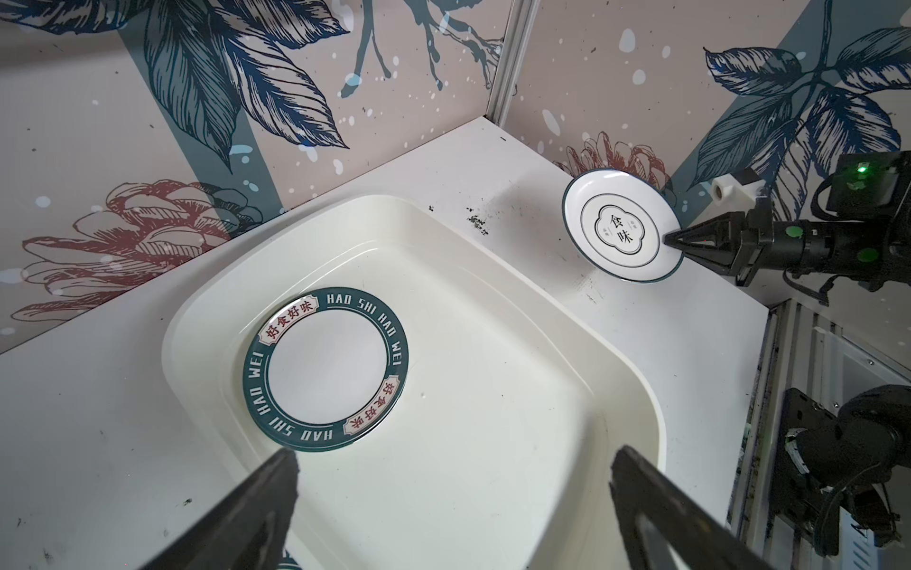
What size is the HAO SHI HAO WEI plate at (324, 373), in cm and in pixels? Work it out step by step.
True size ≈ 17.8 cm
Edge pixels: (277, 310), (373, 427)
Size in the image = sqrt((373 - 277)^2 + (427 - 310)^2) = 151 px
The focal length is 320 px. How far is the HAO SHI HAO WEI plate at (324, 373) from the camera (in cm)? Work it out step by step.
Depth = focal length * true size / size in the image = 320 * 17.8 / 151 = 37.7 cm
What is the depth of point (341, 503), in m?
0.32
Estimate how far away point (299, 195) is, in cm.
54.0
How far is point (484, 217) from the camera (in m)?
0.59
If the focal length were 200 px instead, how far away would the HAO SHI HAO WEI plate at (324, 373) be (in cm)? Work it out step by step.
Depth = focal length * true size / size in the image = 200 * 17.8 / 151 = 23.6 cm
